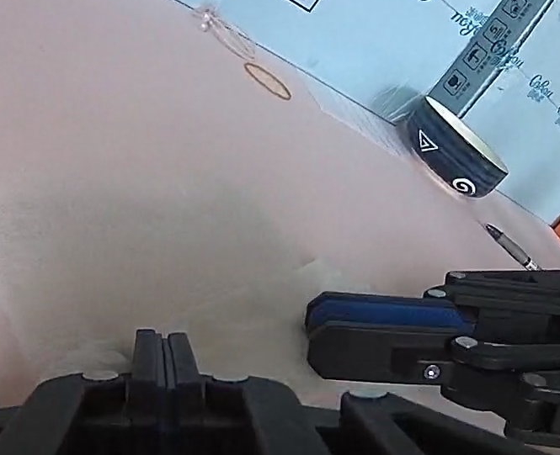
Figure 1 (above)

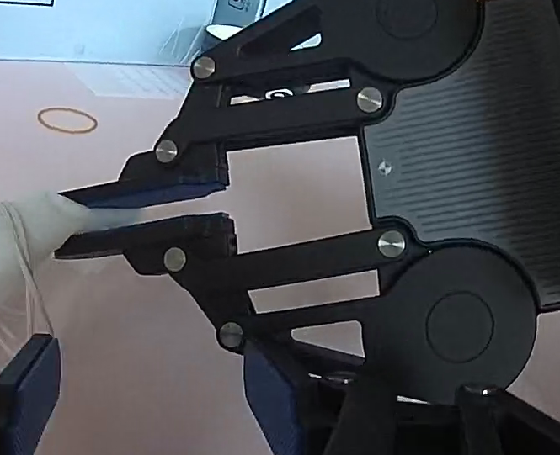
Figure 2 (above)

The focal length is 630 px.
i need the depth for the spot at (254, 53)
18.3 centimeters

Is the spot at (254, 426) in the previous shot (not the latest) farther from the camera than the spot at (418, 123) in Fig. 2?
no

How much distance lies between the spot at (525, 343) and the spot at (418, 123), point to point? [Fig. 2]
6.4 centimeters

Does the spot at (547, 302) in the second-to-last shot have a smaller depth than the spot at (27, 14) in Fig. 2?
yes

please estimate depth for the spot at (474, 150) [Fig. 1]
56.6 centimeters

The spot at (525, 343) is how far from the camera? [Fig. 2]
15.0 centimeters

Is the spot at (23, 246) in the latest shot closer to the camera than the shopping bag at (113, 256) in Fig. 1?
yes

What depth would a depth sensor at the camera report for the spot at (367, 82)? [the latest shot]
17.1 centimeters

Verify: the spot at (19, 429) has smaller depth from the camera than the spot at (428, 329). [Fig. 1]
yes

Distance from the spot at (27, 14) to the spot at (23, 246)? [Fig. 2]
39.6 centimeters

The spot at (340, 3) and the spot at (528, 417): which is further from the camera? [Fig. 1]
the spot at (340, 3)

